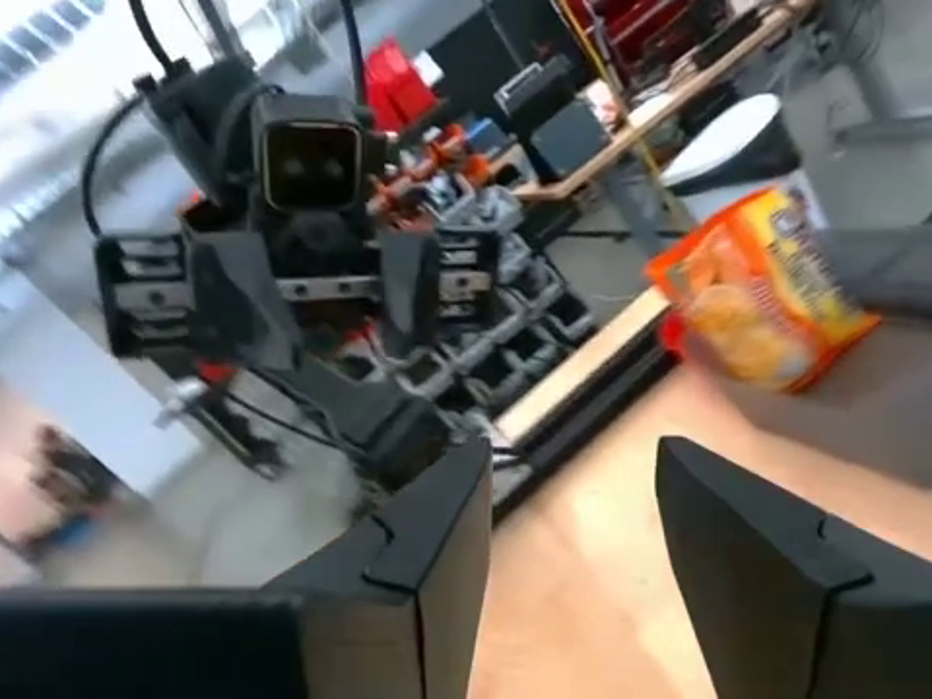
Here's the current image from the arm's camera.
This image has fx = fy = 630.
### fingertips to the orange snack packet at (744, 278) under 0.6 m? Write 1 for yes and 0 for no.
1

### How far is the grey bin at (890, 414) in front of your fingers, counting only the direction they point? No need to be exact.
Roughly 0.19 m.

### The grey bin at (890, 414) — left of the gripper or not? Write 1 for yes and 0 for no.
0

